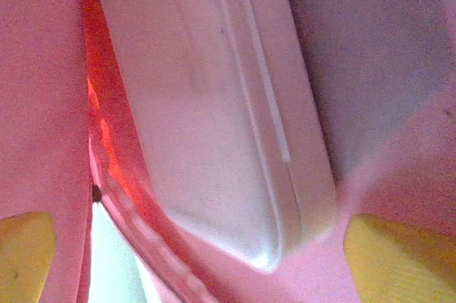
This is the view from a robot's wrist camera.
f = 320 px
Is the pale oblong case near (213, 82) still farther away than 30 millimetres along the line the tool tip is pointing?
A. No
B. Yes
A
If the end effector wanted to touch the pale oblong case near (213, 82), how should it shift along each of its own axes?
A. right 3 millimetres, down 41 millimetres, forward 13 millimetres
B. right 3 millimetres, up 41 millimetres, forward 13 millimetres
B
